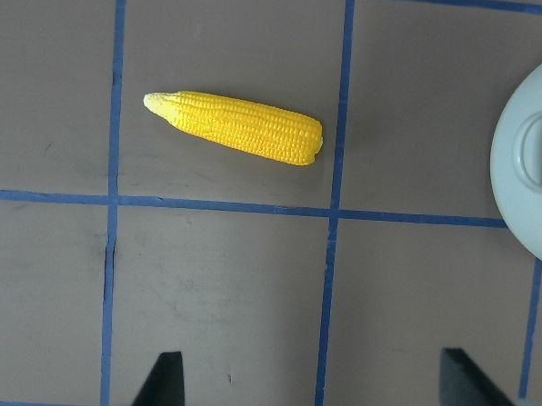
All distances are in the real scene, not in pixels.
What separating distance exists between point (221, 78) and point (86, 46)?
0.466 feet

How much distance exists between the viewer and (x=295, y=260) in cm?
46.4

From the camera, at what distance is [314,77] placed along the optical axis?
45.0 cm

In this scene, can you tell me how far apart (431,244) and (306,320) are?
0.537ft

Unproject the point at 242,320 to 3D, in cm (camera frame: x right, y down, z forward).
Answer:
(-3.2, 13.0, 46.6)

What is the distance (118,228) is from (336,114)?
265 mm

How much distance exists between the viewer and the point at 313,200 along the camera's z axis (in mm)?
460

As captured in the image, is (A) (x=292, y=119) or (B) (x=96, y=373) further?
(B) (x=96, y=373)

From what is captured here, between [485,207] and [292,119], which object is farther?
[485,207]

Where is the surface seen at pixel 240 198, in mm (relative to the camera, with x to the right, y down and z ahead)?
(-33, -5, 457)

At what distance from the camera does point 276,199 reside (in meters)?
0.458

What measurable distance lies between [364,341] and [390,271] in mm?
86

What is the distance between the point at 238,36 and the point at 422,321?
373 millimetres

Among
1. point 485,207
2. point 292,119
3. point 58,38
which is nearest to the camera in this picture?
point 292,119

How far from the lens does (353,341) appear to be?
47.2cm

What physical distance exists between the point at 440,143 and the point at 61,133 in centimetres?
40.7

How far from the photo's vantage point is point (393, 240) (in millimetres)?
466

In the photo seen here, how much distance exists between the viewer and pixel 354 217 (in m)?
0.462

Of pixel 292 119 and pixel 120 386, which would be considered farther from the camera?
pixel 120 386

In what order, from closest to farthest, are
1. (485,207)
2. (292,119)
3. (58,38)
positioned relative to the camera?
(292,119) < (58,38) < (485,207)

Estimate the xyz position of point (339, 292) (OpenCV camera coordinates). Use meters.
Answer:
(0.077, 0.100, 0.468)

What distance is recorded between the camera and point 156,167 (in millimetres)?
451

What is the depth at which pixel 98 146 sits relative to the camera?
448 mm
